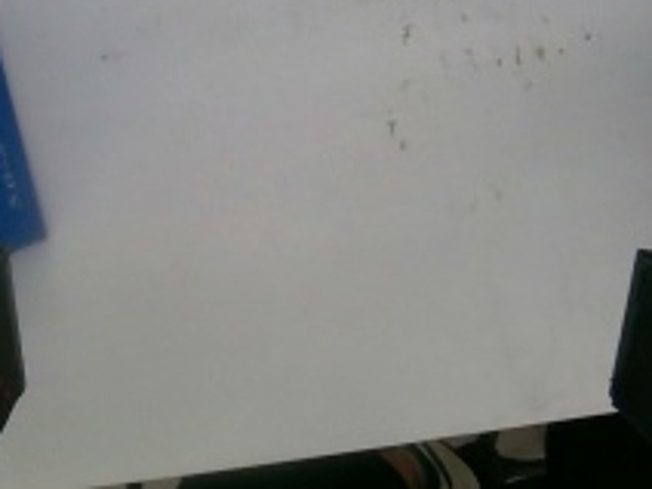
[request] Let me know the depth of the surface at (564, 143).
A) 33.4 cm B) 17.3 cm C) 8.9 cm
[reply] A
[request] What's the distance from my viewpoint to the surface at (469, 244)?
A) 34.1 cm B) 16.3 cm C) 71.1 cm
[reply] A
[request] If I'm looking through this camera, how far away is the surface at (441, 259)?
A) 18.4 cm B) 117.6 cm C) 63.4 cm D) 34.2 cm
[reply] D
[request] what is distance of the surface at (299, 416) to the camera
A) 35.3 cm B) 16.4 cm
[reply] A
